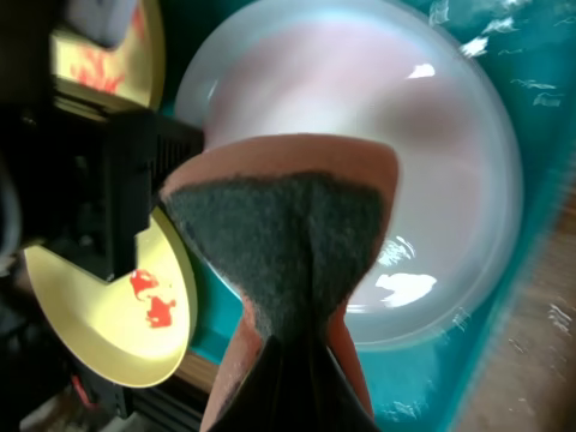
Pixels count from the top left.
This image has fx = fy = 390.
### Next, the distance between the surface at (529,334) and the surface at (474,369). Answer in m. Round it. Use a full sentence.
The distance of the surface at (529,334) from the surface at (474,369) is about 0.04 m.

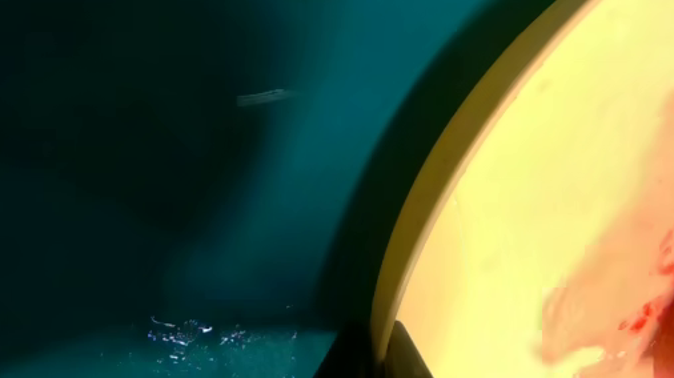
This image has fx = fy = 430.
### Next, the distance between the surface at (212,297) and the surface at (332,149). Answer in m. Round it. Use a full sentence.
The distance of the surface at (212,297) from the surface at (332,149) is about 0.04 m.

